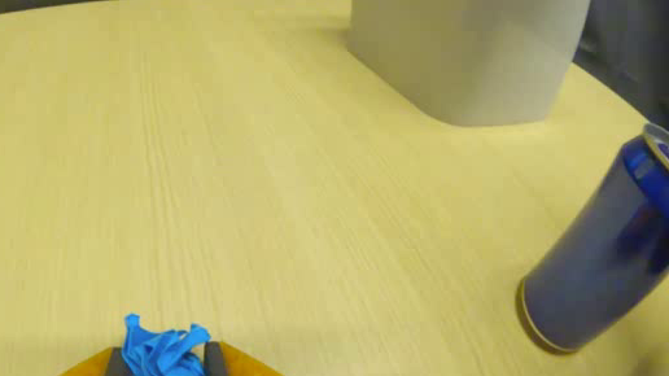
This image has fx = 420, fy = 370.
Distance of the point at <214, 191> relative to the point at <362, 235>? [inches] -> 3.5
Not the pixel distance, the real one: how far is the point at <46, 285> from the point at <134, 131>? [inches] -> 5.8
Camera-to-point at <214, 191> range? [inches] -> 9.1
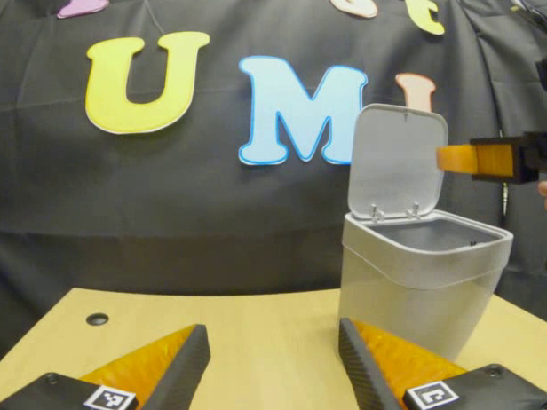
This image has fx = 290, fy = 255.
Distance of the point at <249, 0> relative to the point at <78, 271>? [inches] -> 39.3
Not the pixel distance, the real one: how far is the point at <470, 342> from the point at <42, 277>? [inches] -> 44.9
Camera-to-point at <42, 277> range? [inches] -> 24.6
